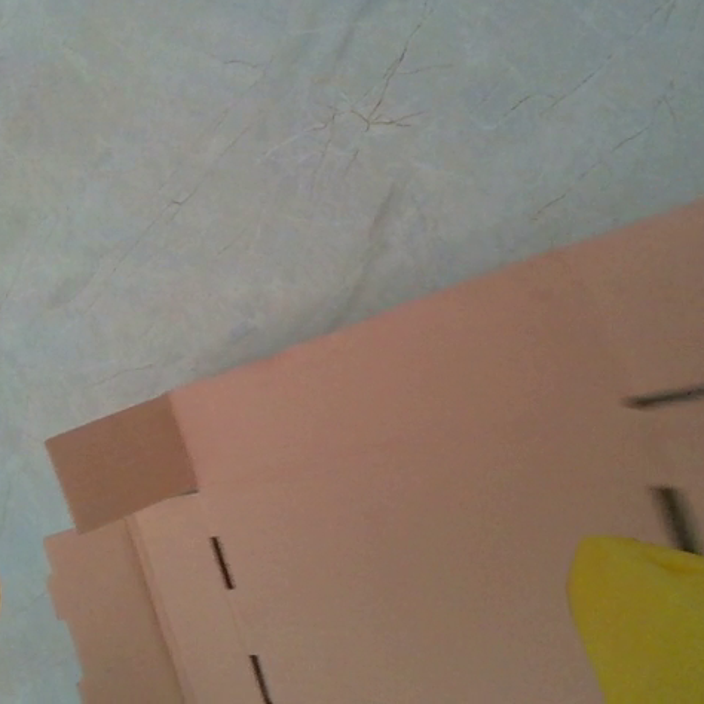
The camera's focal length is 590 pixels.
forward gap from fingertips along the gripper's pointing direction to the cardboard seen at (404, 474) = 2.4 in
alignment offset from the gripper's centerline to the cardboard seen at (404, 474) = right by 1.4 in, down by 1.2 in
